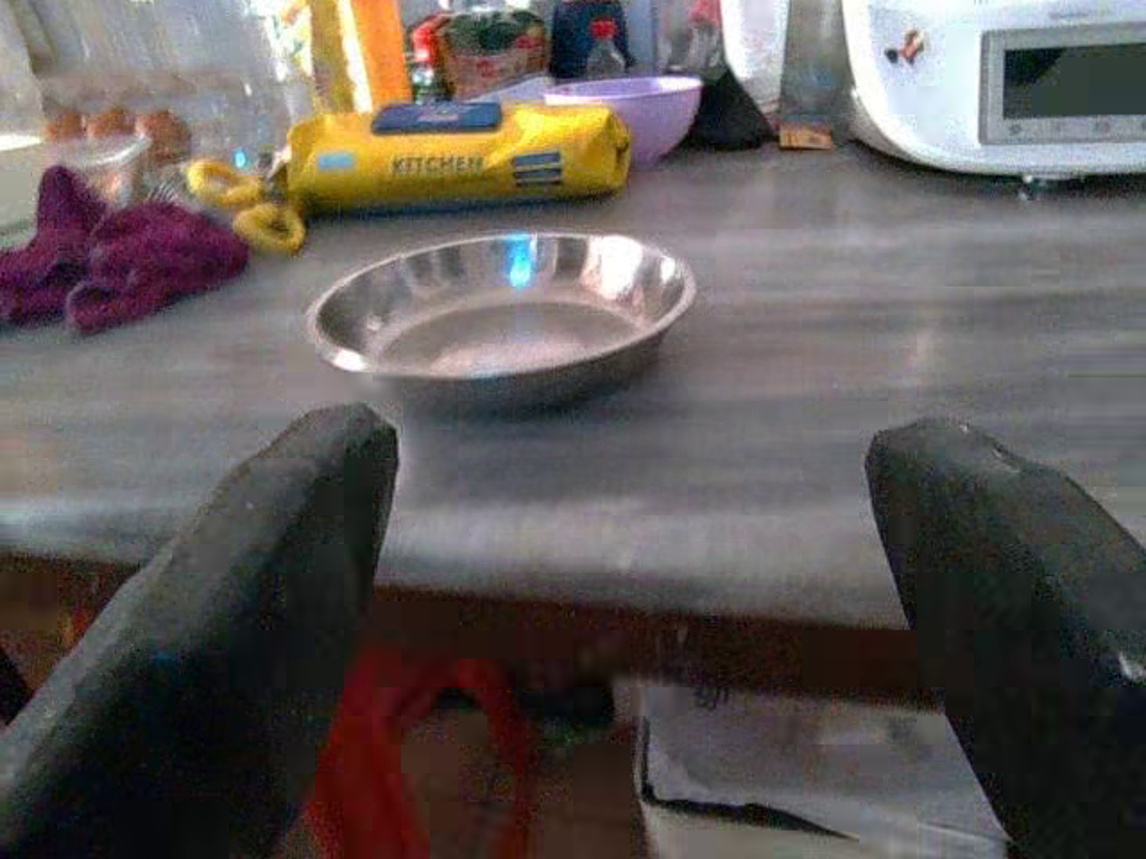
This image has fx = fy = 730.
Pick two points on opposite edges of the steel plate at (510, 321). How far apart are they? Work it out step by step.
Actual size ≈ 14.6 cm
Edges: (318, 351), (695, 293)
Apparent size = sqrt((695 - 318)^2 + (351 - 293)^2) = 381 px
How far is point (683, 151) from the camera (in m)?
0.700
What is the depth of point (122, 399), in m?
0.309
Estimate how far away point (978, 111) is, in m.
0.493
